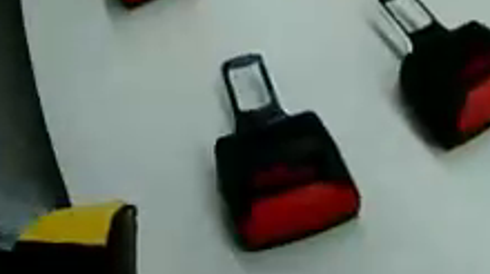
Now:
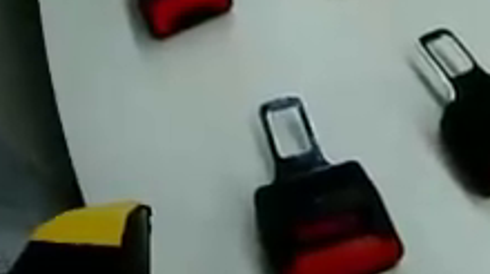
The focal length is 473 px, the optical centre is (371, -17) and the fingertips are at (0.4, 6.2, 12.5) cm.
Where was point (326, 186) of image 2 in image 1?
[283, 135]
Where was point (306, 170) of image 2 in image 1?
[264, 121]
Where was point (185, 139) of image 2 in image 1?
[152, 101]
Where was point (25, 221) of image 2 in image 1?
out of view
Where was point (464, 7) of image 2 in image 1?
out of view
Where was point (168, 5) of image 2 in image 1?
out of view
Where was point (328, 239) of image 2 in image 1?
[284, 186]
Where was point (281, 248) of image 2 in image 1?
[241, 198]
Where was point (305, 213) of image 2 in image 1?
[263, 161]
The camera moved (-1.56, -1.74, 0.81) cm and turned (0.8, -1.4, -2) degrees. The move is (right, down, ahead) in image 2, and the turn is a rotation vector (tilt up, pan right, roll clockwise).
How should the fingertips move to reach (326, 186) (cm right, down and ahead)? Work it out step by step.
Match in image 1: (283, 135)
Lens distortion: too large to triangulate
Estimated depth ≈ 17.1 cm
Right of the camera ≈ -1.8 cm
Down from the camera ≈ 7.9 cm
From the fingertips = (right, down, depth) − fingertips = (-1.8, 7.9, 17.1) − (0.4, 6.2, 12.5) = (-2.2, 1.7, 4.6) cm
Would the fingertips close on that exact spot? no
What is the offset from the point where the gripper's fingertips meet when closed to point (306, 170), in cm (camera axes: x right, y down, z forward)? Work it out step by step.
Match in image 1: (264, 121)
Lens distortion: too large to triangulate
Estimated depth ≈ 18.8 cm
Right of the camera ≈ -2.8 cm
Down from the camera ≈ 7.9 cm
From the fingertips = (right, down, depth) − fingertips = (-2.8, 7.9, 18.8) − (0.4, 6.2, 12.5) = (-3.2, 1.7, 6.3) cm
Would the fingertips close on that exact spot? no
